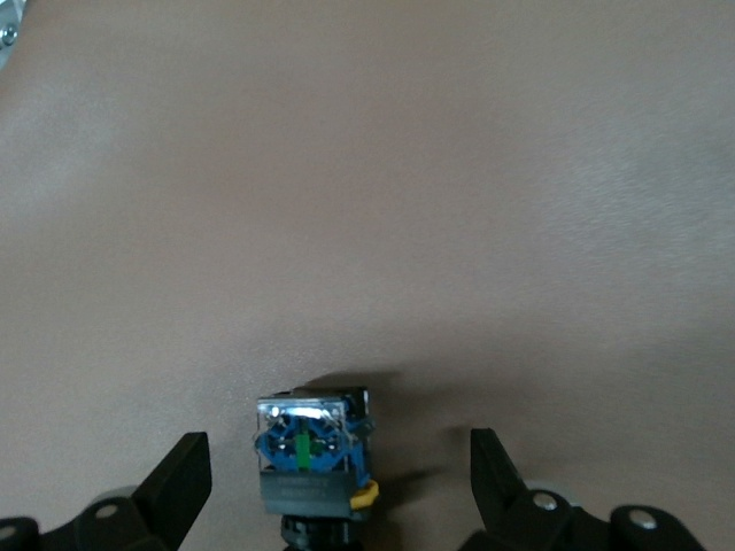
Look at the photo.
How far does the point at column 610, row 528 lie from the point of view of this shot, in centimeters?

about 9.9cm

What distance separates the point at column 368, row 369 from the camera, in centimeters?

about 17.2cm

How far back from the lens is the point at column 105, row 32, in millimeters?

about 216mm

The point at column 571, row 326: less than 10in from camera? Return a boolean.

true

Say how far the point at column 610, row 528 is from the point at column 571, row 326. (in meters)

about 0.069m

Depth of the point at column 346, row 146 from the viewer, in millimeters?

about 180mm

